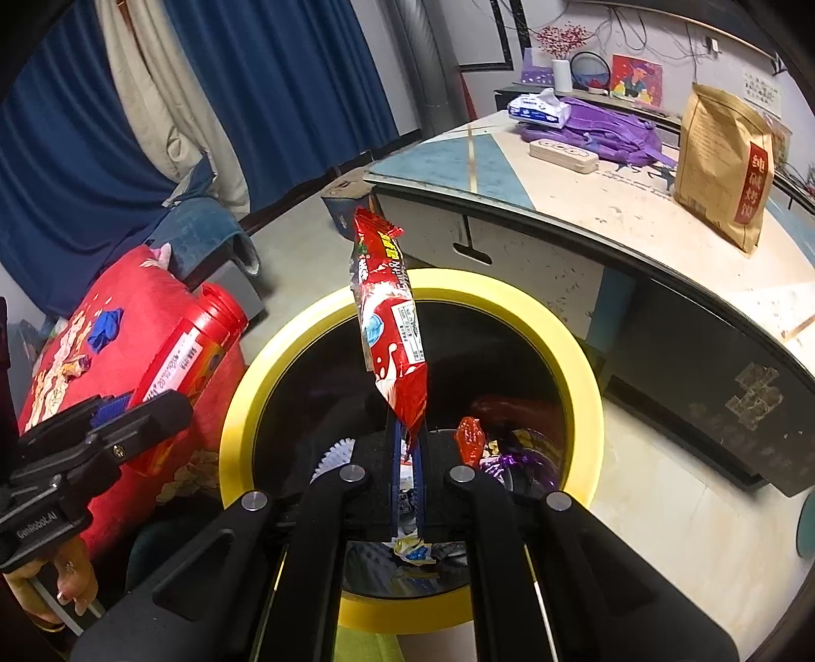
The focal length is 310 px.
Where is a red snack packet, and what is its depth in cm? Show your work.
Pixel: (386, 309)
Opposite edges: (360, 330), (417, 320)
Span in the image = √((417 − 360)² + (330 − 320)²) = 58 px
Actual span ≈ 2.3 cm
Distance from the camera = focal length × actual span ÷ span in the image = 310 × 2.3 ÷ 58 = 12.3 cm
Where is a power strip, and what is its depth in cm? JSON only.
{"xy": [578, 159], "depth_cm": 47.3}
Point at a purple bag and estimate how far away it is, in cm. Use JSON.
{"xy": [615, 136], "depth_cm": 49.3}
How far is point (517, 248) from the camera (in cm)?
53.0
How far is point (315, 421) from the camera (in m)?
0.294
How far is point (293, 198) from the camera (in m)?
1.857
